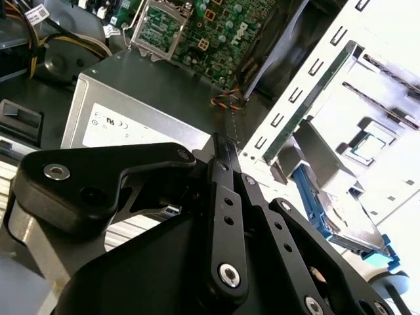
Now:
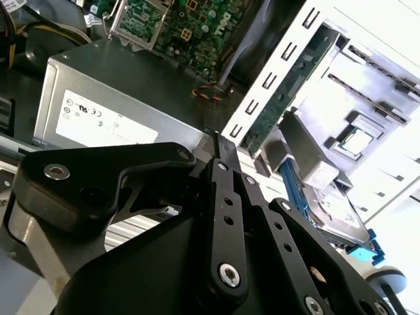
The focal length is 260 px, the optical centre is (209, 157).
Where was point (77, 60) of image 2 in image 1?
[103, 74]
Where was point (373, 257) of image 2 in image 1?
[389, 263]
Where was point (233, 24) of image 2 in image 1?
[249, 34]
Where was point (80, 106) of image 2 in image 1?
[107, 119]
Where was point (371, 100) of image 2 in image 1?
[384, 107]
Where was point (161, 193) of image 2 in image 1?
on the gripper
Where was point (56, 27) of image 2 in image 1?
[76, 38]
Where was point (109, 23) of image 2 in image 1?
[129, 34]
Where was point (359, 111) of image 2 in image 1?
[372, 117]
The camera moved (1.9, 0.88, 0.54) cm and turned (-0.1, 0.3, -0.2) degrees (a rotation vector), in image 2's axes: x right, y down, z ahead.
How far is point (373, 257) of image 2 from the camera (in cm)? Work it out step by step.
Same point in image 1: (389, 263)
Lens distortion: small
With the camera's turn undone = (389, 263) rotated by (0.1, -0.3, 0.2) degrees = (386, 263)
Parallax in x = 386 - 373 = 13 px
Pixels from centre = 386 - 209 = 177 px
Depth = (focal length * move right - pixels from centre * move ahead) / parallax = (260 * 1.9 - 177 * 0.54) / 13 = (494 - 95.58) / 13 = 398.42 / 13 = 30.6 cm
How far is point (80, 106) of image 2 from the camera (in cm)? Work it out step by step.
Same point in image 1: (107, 119)
Lens distortion: small
With the camera's turn undone = (107, 119) rotated by (0.1, -0.3, 0.2) degrees = (106, 118)
Parallax in x = 106 - 80 = 26 px
Pixels from centre = 106 - 209 = -103 px
Depth = (focal length * move right - pixels from centre * move ahead) / parallax = (260 * 1.9 - (-103) * 0.54) / 26 = (494 - (-55.62)) / 26 = 549.62 / 26 = 21.1 cm
